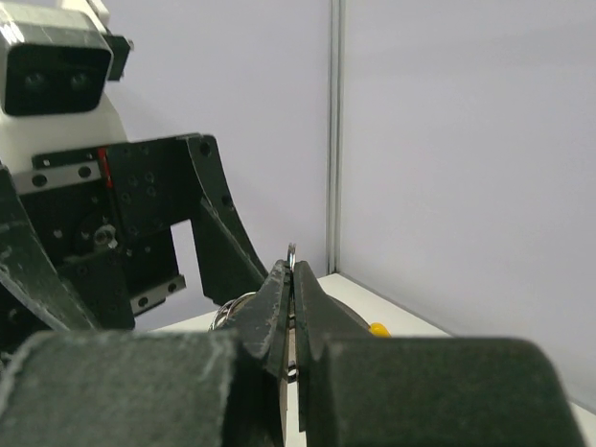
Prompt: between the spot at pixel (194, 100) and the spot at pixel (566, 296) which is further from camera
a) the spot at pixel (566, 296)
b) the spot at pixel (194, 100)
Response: b) the spot at pixel (194, 100)

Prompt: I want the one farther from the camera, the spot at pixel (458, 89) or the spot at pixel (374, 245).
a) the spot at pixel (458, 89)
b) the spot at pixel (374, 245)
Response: b) the spot at pixel (374, 245)

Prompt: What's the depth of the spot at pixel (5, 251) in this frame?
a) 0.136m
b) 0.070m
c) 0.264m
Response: a) 0.136m

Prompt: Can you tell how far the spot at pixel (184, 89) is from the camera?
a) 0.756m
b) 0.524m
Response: a) 0.756m

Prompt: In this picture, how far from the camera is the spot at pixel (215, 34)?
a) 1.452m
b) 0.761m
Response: b) 0.761m

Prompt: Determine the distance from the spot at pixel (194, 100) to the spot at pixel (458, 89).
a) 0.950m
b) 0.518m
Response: b) 0.518m

